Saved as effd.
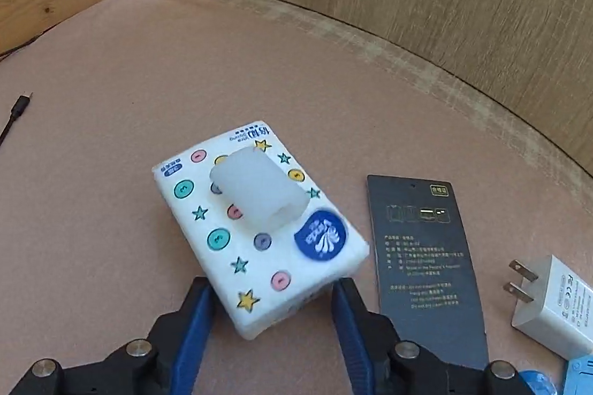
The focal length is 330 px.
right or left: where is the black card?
Right.
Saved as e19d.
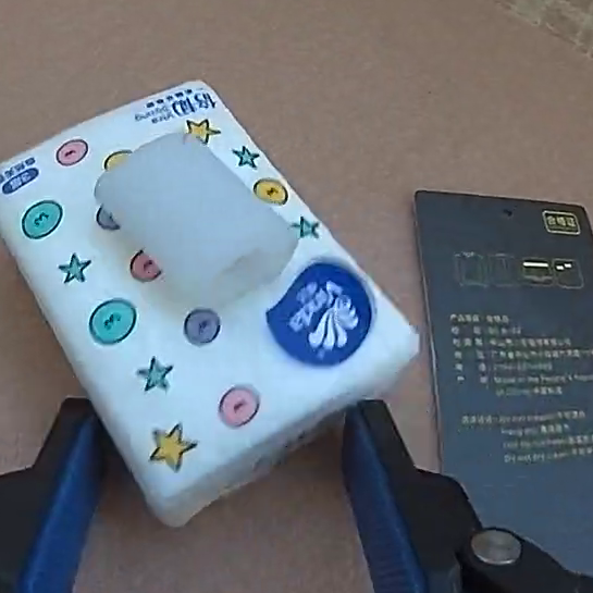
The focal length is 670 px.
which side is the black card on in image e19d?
Right.
